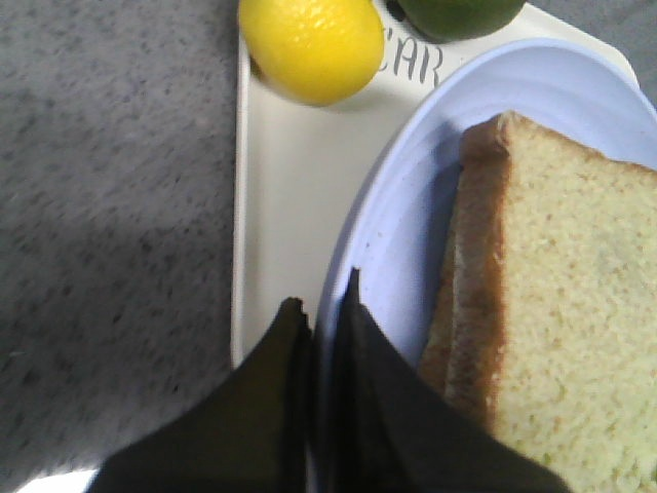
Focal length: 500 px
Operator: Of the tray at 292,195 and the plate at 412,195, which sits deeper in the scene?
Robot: The tray is deeper.
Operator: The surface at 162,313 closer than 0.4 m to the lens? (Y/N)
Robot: Y
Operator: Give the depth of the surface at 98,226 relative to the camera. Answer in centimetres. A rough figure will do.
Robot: Approximately 20 cm.
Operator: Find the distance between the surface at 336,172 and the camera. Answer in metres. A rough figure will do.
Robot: The depth is 0.27 m.
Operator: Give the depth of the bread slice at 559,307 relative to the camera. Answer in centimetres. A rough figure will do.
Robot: The depth is 16 cm.
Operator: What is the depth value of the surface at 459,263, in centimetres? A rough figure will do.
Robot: 17 cm, roughly.
